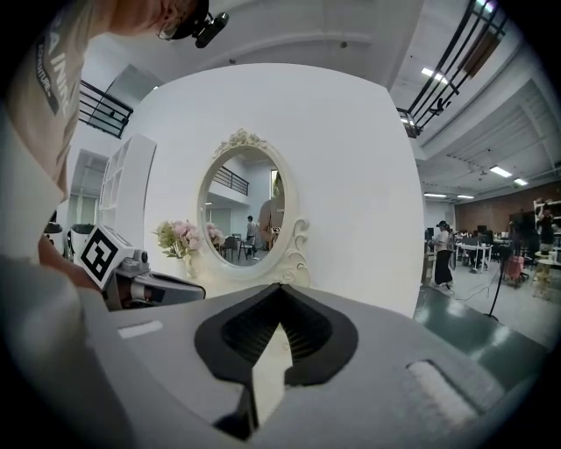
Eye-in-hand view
- Is a white wall in the frame? Return a boolean.
- True
